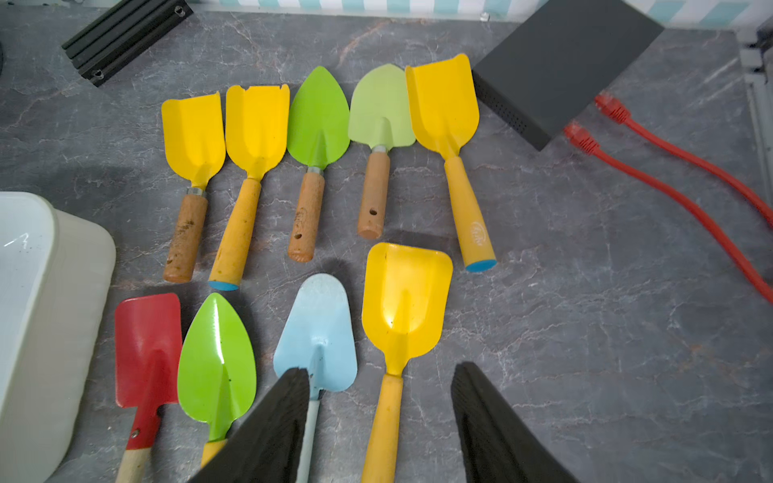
Along the gripper's pointing direction, how far is the fingertip plane from the yellow shovel seen at column 404, row 309?
1) 12 cm 2) 70 cm 3) 39 cm 4) 22 cm
1

Work out how far left or right the yellow shovel seen at column 404, row 309 is from the claw. Roughly is fine.
Right: 2 cm.

